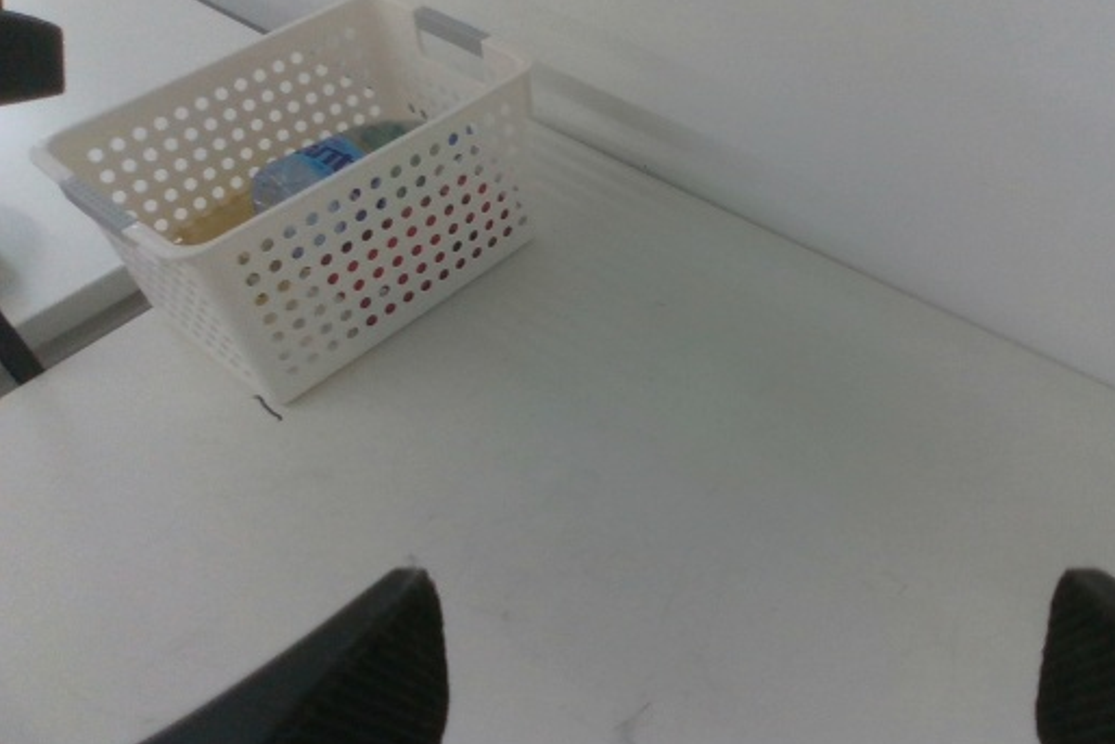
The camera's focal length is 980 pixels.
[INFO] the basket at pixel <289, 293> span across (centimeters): 27.9
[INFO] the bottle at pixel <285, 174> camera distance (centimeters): 63.0
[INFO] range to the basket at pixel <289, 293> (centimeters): 58.4
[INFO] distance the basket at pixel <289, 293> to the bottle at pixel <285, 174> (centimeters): 9.5
